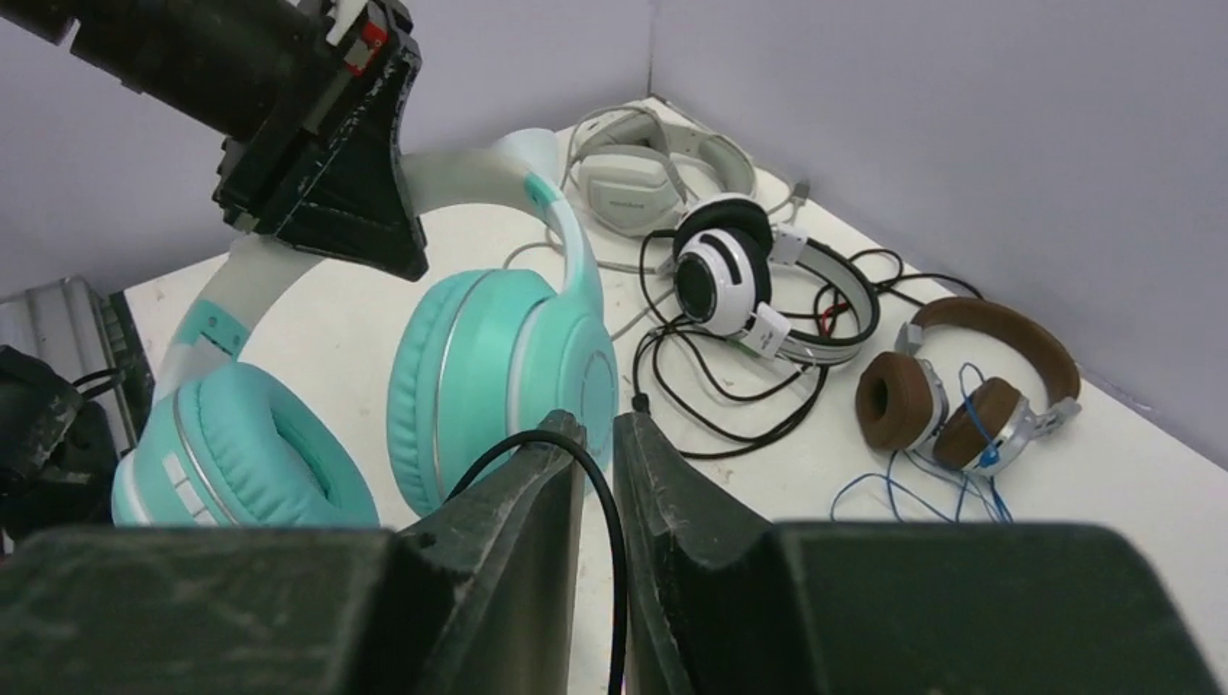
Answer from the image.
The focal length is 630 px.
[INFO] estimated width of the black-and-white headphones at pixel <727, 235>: 7.8 inches
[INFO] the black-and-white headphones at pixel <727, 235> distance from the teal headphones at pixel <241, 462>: 17.7 inches
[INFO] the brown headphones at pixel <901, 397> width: 6.8 inches
